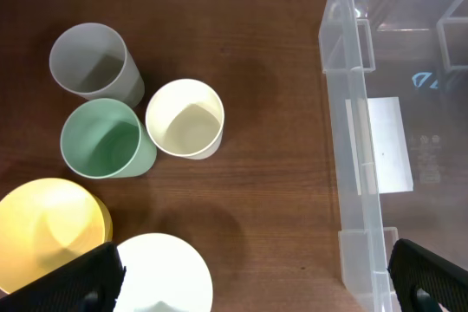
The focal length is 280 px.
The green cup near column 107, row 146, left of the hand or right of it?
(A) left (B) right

(A)

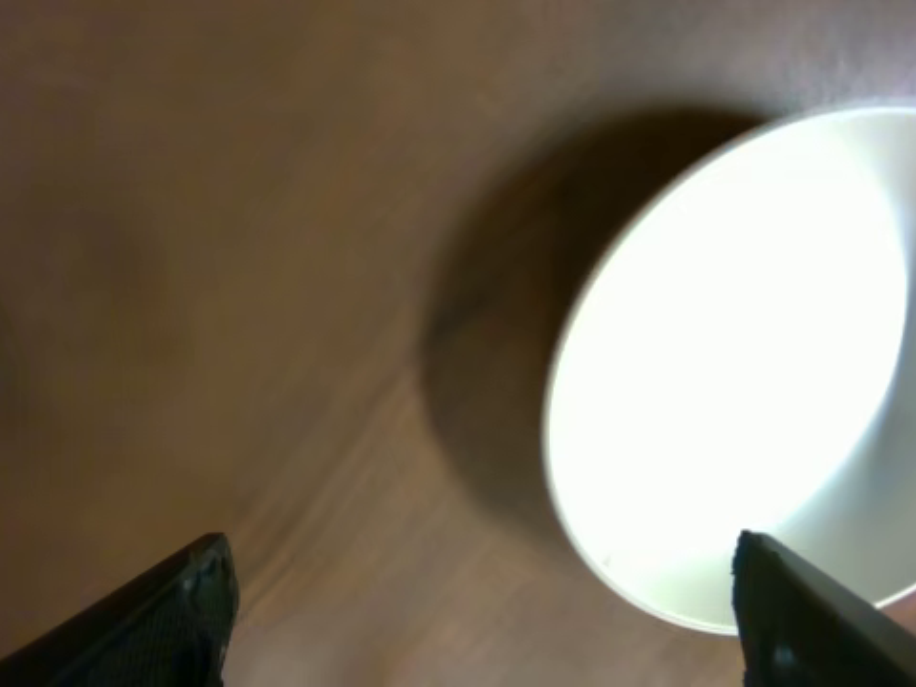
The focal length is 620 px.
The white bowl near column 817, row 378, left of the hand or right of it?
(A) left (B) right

(B)

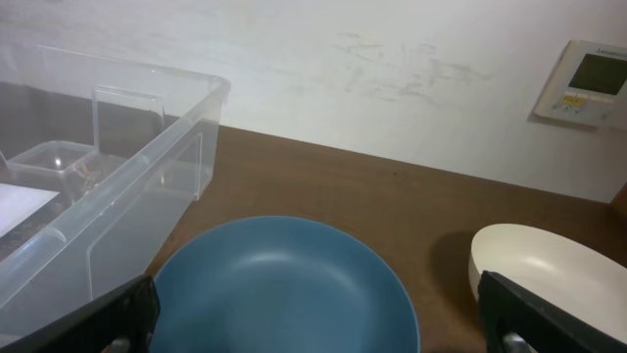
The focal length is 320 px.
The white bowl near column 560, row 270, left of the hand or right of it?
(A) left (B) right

(B)

